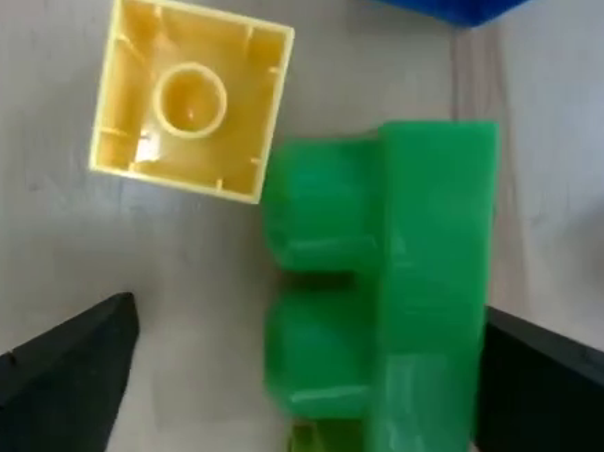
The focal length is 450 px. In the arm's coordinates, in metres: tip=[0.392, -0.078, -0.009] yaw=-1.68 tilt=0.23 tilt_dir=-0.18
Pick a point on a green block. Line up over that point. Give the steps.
Green block: pixel (396, 292)
Spot straight below the gripper: (292, 315)
Gap right in the picture ≈ 0.014 m
Gap up in the picture ≈ 0.014 m
Picture right, in the arm's axes = (cos(yaw), sin(yaw)) = (cos(-1.68), sin(-1.68)) = (-0.109, -0.994)
Picture up, in the arm's axes = (-sin(yaw), cos(yaw)) = (0.994, -0.109)
Move = gap right * picture right + gap up * picture up = 0.014 * (-0.109, -0.994) + 0.014 * (0.994, -0.109) = (0.012, -0.015) m
Target = tip + move = (0.392, -0.078) + (0.012, -0.015) = (0.404, -0.093) m
Distance to move = sqrt(0.012^2 + (-0.015)^2) = 0.019 m
Lined up before moving (within 0.02 m)? 0.019 < 0.02, so yes
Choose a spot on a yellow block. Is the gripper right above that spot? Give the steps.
Yellow block: pixel (189, 97)
Spot straight below the gripper: (292, 315)
Gap right in the picture ≈ -0.022 m
Gap up in the picture ≈ 0.048 m
Picture right, in the arm's axes = (cos(yaw), sin(yaw)) = (cos(-1.68), sin(-1.68)) = (-0.109, -0.994)
Picture up, in the arm's axes = (-sin(yaw), cos(yaw)) = (0.994, -0.109)
Move = gap right * picture right + gap up * picture up = -0.022 * (-0.109, -0.994) + 0.048 * (0.994, -0.109) = (0.050, 0.017) m
Target = tip + move = (0.392, -0.078) + (0.050, 0.017) = (0.442, -0.061) m
Distance to move = sqrt(0.050^2 + 0.017^2) = 0.053 m
Lined up (within 0.02 m)? 0.053 >= 0.02, so no
